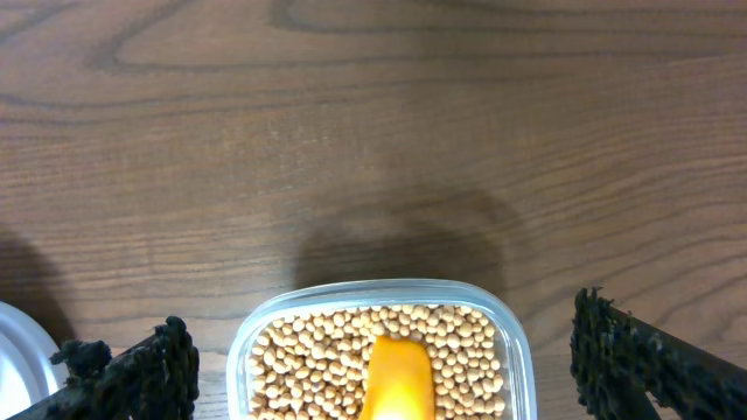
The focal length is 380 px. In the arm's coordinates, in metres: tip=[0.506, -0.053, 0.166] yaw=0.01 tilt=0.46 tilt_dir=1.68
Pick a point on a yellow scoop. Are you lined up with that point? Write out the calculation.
Yellow scoop: pixel (400, 400)
Going straight down, the gripper lands at: (380, 278)
Error right in the image ≈ 0.010 m
Error up in the image ≈ -0.057 m
Image right, in the arm's axes = (cos(yaw), sin(yaw)) = (cos(0.01), sin(0.01)) = (1.000, 0.010)
Image up, in the arm's axes = (-sin(yaw), cos(yaw)) = (-0.010, 1.000)
Move = error right × image right + error up × image up = 0.010 × (1.000, 0.010) + (-0.057) × (-0.010, 1.000) = (0.011, -0.057) m
Goal = tip + move = (0.506, -0.053) + (0.011, -0.057) = (0.517, -0.110) m
Length of the move = √(0.011² + (-0.057)²) = 0.058 m
Lined up (within 0.02 m)? 0.058 ≥ 0.02, so no
